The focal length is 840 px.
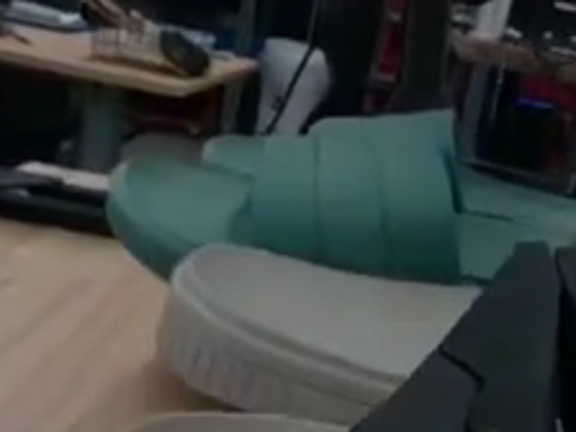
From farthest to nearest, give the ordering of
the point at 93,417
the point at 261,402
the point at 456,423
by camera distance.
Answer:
the point at 93,417, the point at 261,402, the point at 456,423

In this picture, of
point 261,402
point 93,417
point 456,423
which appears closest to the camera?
point 456,423

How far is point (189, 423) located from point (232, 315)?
0.165 feet

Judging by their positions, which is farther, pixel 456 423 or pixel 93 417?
pixel 93 417

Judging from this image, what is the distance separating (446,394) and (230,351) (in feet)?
0.58

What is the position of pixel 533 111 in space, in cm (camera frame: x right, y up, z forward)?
(105.1, 44.5, 345.4)

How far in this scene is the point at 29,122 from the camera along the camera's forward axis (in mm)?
2649

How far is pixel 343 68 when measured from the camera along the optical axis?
4322 millimetres

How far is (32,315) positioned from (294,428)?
0.48 meters

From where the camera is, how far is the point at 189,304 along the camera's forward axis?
9.90 inches

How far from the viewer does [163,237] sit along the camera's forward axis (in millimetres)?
334

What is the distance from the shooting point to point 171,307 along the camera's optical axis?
0.26m

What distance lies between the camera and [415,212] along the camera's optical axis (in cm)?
31.7

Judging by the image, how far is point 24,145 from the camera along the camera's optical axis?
2.67 m

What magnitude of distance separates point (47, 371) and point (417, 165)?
33.1 centimetres

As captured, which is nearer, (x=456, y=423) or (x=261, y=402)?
(x=456, y=423)

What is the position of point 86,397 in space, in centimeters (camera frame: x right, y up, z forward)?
(-11.5, -10.7, 54.6)

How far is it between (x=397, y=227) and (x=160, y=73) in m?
1.99

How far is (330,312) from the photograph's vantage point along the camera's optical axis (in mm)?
265

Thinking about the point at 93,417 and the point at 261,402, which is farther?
the point at 93,417

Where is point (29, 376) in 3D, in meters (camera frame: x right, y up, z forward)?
(-0.151, -0.096, 0.563)

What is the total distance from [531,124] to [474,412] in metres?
3.58

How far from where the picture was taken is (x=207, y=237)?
0.33 m
